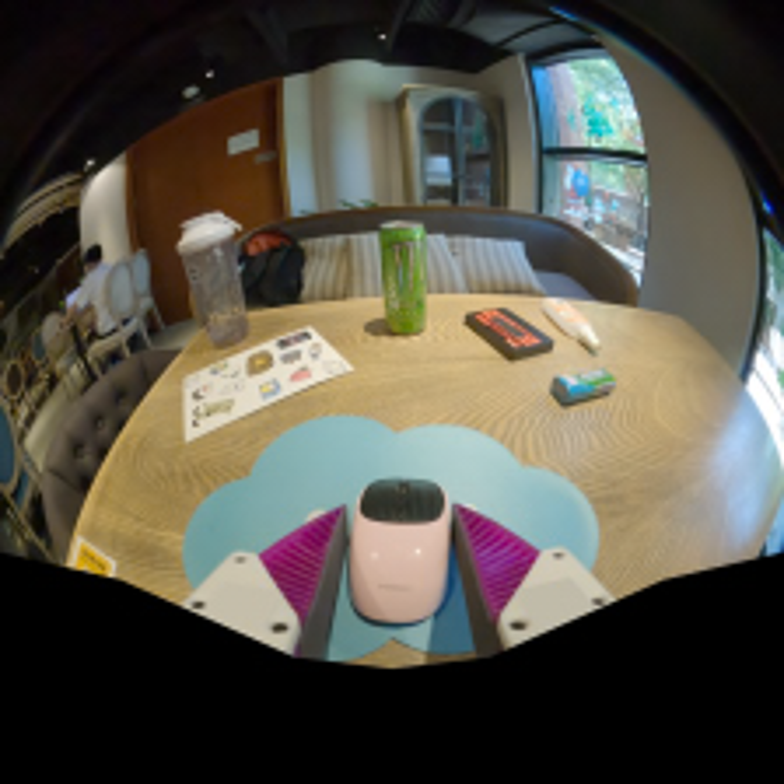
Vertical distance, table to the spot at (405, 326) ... 1.5 centimeters
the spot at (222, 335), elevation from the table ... 2.4 centimeters
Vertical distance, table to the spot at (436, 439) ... 0.0 centimeters
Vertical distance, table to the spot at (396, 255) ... 11.4 centimeters
